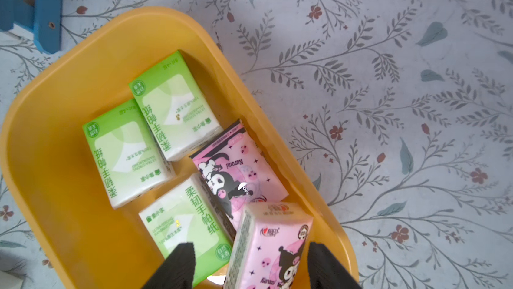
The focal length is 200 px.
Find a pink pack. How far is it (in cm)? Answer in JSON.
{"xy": [264, 258], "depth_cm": 13.6}
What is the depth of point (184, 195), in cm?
16.6
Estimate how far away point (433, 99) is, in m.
0.198
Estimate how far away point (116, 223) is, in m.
0.181
